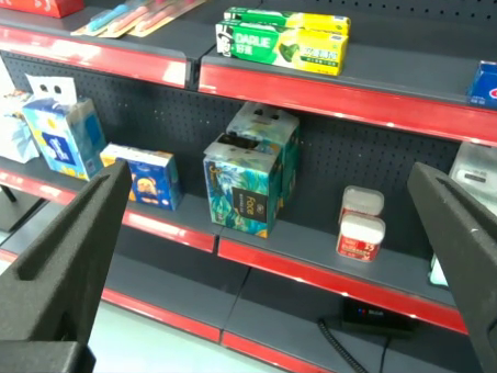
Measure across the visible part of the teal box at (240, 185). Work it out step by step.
True span ≈ 19.4 cm
Edges: (233, 229), (248, 139)
Apparent span = √((248 − 233)² + (229 − 139)²) = 91 px
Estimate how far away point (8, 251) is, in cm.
108.6
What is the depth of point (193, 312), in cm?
97.3
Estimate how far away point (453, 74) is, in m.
0.474
